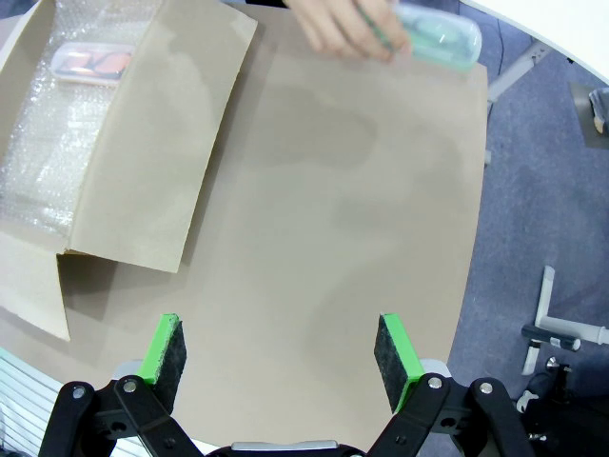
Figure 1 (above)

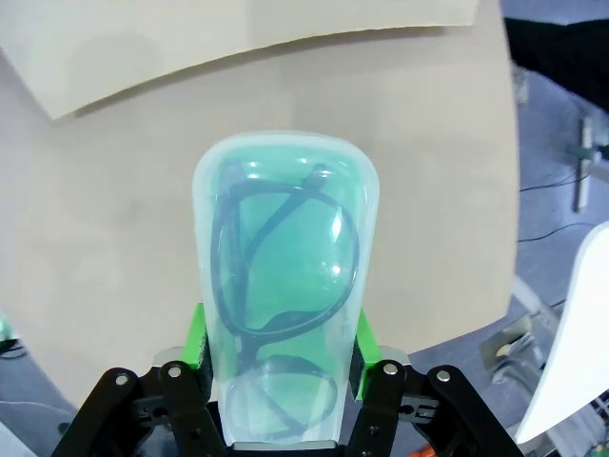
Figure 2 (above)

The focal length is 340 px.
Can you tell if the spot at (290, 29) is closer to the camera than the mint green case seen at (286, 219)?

No

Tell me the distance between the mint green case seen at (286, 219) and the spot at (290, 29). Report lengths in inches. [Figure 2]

Straight line: 6.4 in.

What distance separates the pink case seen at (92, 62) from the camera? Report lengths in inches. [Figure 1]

That's 15.0 in.

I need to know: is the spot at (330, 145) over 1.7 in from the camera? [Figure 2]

Yes

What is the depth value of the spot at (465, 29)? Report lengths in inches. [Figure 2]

That's 9.2 in.

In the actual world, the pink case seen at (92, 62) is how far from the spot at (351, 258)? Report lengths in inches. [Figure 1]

About 17.8 in, straight-line.

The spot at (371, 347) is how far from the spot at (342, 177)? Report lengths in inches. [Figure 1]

My estimate is 8.1 in.

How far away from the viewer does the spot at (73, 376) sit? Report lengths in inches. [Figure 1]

14.8 in, roughly.

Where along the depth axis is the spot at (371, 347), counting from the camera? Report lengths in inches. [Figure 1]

Around 15.4 in.

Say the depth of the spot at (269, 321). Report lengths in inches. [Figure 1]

Approximately 15.4 in.

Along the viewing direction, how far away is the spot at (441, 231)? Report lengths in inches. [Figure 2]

Maybe 12.3 in.

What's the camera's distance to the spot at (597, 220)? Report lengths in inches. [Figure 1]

It's about 52.2 in away.

